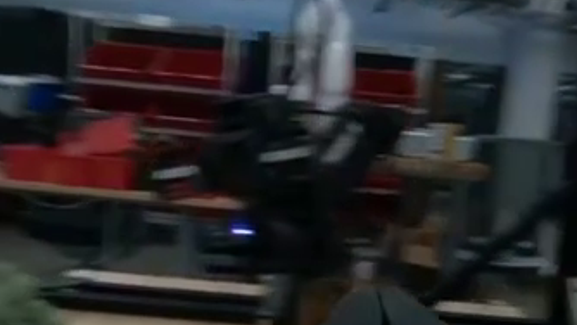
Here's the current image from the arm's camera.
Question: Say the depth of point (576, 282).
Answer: Point (576, 282) sits about 70.3 centimetres away.

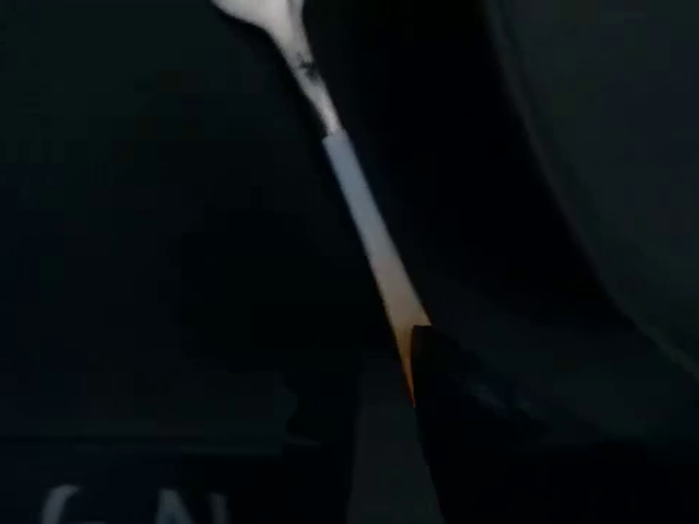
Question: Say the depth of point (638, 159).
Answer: Point (638, 159) sits about 13.0 centimetres away.

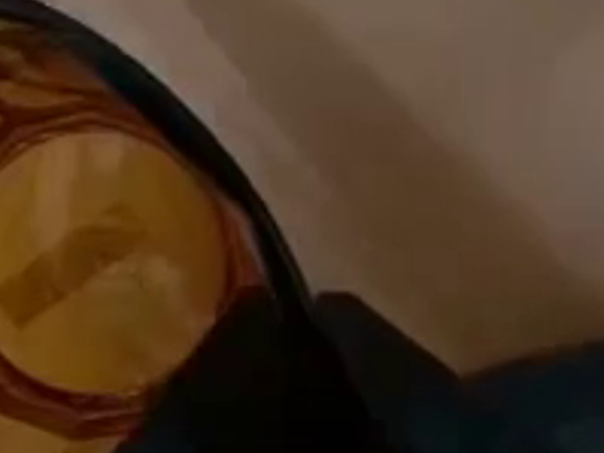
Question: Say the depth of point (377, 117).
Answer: Point (377, 117) sits about 19.7 centimetres away.

